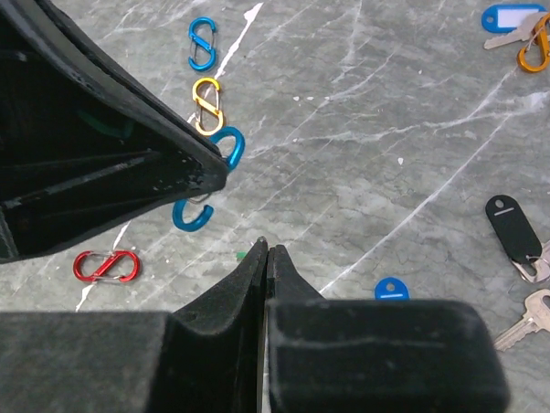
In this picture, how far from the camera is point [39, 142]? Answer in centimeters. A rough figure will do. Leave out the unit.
10
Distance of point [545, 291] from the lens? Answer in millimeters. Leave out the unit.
224
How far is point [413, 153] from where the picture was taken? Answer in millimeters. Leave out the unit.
259
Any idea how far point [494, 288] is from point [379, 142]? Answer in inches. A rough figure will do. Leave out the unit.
5
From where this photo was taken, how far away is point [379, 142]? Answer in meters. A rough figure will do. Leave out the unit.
0.26
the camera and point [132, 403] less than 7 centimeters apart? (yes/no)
yes
